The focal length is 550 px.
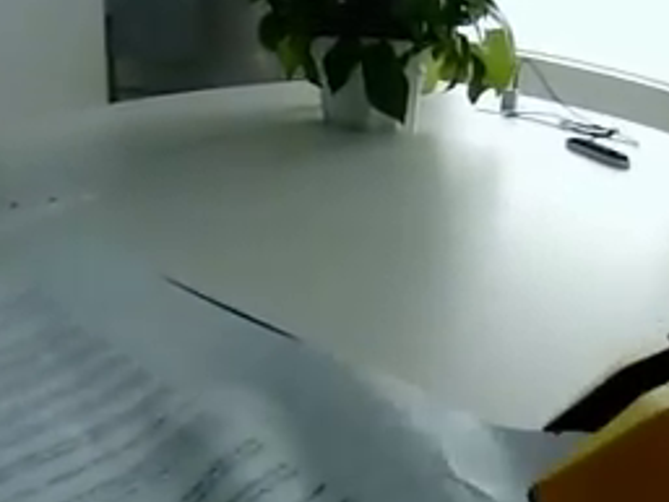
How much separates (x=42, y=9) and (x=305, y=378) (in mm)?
2838

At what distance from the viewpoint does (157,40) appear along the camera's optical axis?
307.7 centimetres

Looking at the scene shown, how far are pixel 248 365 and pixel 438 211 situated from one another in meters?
0.258

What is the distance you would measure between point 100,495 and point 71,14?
9.641 feet

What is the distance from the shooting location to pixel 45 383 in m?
0.179

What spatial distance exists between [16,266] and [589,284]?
35.3cm

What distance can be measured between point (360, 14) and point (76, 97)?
8.075ft

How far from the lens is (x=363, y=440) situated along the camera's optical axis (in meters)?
0.161

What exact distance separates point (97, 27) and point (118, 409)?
297.1 cm

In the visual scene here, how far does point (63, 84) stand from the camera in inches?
99.26

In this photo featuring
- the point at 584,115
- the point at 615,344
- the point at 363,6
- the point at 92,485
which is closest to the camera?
the point at 92,485

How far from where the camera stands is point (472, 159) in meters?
0.612

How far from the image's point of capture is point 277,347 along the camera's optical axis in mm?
213

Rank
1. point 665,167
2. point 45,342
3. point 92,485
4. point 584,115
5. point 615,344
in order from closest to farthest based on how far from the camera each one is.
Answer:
point 92,485 < point 45,342 < point 615,344 < point 665,167 < point 584,115

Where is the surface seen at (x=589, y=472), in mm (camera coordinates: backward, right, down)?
(-98, 54, 43)

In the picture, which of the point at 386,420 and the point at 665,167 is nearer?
the point at 386,420

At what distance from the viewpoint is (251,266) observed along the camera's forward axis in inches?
12.01

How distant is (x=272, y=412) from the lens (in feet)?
0.571

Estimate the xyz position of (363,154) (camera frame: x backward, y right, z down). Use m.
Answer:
(-0.596, 0.032, -0.106)

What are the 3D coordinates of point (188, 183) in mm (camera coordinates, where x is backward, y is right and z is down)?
(-462, -124, -61)

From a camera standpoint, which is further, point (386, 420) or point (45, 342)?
point (45, 342)

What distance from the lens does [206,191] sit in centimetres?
44.0

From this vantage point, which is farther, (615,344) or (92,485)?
(615,344)
